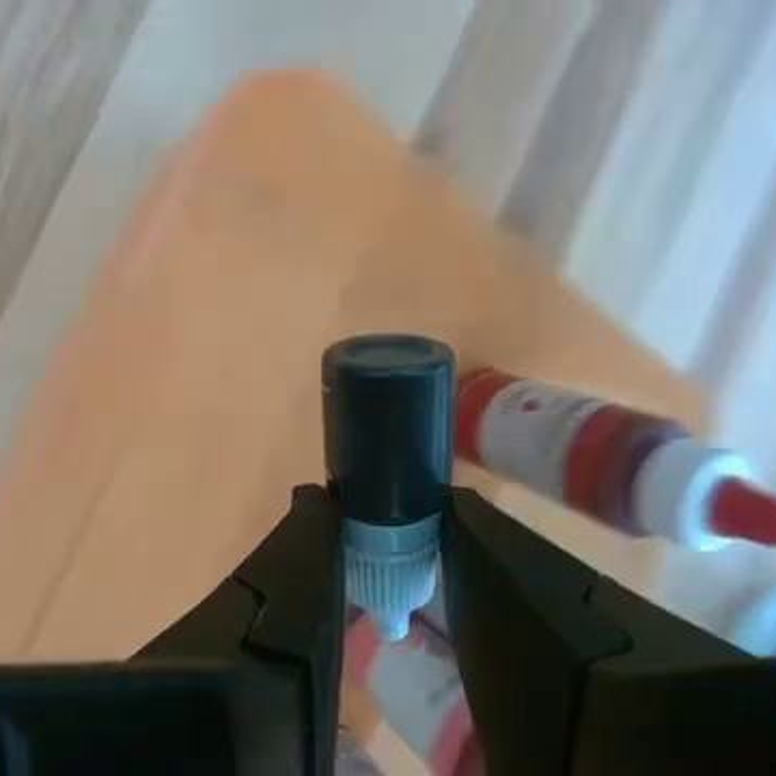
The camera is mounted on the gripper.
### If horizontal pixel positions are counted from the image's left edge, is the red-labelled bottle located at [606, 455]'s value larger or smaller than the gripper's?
larger

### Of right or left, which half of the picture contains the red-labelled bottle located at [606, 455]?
right

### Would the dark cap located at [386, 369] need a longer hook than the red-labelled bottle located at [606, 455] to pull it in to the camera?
no

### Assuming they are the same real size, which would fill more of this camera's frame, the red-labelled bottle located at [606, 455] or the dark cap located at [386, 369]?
the dark cap

